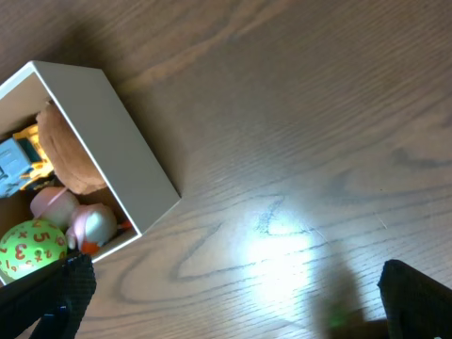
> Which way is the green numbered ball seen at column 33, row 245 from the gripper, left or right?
Left
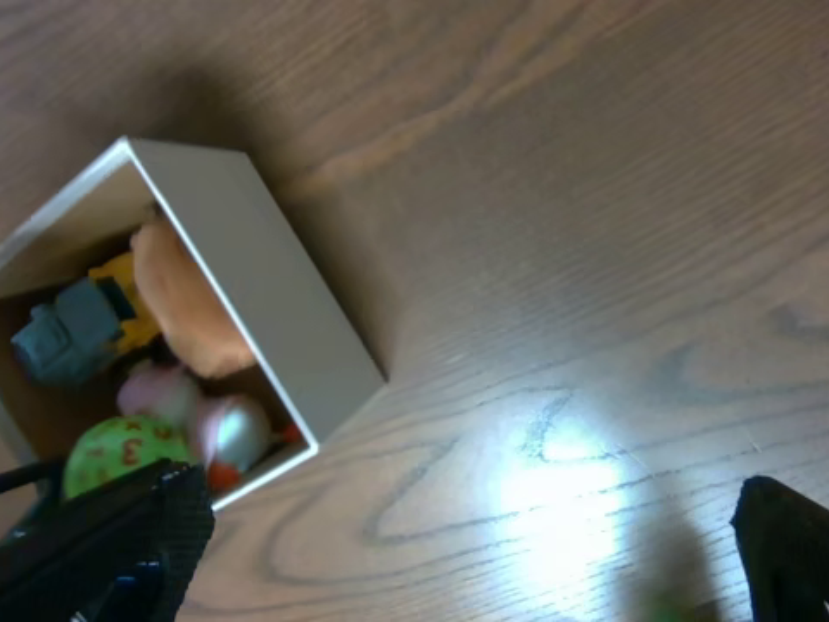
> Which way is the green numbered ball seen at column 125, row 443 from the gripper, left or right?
Left
